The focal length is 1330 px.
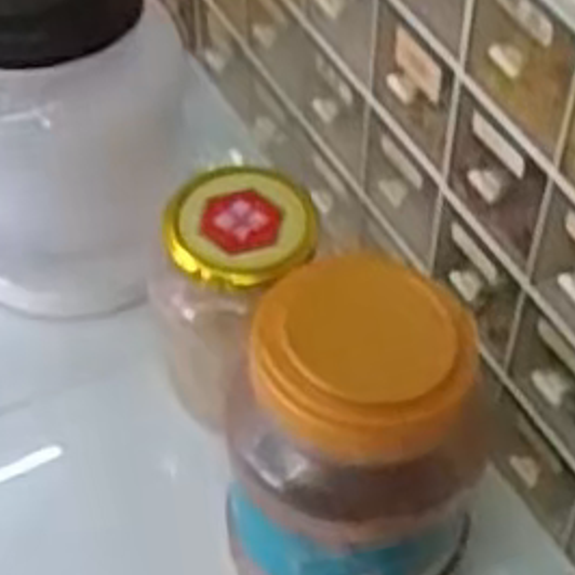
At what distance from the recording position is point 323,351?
607 millimetres

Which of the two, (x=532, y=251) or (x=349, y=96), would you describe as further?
(x=349, y=96)

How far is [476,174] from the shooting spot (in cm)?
67.1

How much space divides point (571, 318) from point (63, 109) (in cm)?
31.3

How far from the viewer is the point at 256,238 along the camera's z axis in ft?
2.372

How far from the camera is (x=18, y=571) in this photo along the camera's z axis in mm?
839

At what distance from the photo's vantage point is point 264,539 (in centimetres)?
68.4

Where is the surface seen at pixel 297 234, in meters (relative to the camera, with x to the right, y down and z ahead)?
(0.005, -0.028, 0.721)

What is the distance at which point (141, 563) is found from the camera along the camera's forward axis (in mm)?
836

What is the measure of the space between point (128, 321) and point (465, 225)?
267mm

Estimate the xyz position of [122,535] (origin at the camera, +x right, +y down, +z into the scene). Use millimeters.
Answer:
(-105, 157, 829)

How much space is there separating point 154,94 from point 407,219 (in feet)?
0.533

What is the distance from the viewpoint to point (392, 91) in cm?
74.4

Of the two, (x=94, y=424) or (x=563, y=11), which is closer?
(x=563, y=11)

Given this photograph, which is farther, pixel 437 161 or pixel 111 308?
pixel 111 308

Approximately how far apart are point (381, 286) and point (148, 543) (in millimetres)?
302

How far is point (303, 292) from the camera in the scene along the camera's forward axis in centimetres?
61.0

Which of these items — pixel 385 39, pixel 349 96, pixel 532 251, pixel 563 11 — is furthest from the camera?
pixel 349 96

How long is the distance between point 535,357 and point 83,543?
0.312m

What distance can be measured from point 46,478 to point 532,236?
34.3cm

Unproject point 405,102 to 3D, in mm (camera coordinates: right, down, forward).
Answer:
(64, -100, 741)

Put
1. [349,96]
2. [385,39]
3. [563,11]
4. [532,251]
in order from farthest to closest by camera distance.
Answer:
[349,96], [385,39], [532,251], [563,11]

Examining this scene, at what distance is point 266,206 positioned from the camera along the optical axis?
0.728 meters
